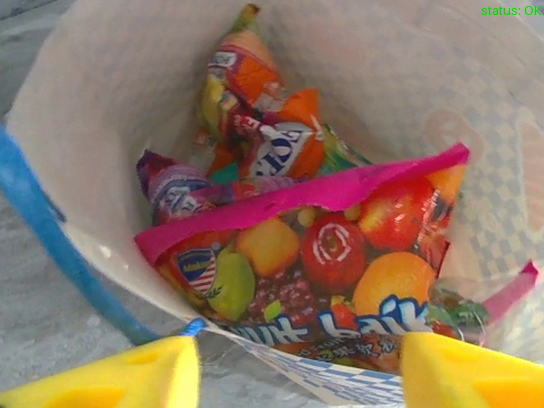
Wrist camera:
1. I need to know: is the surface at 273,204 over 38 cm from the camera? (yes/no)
No.
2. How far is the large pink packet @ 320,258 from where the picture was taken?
About 24.4 cm.
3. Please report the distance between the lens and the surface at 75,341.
About 40.5 cm.
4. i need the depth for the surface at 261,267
About 26.4 cm.
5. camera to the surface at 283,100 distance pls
About 34.0 cm.
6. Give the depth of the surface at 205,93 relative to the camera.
About 34.3 cm.
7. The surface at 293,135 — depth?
About 32.3 cm.
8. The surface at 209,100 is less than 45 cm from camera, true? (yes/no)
Yes.
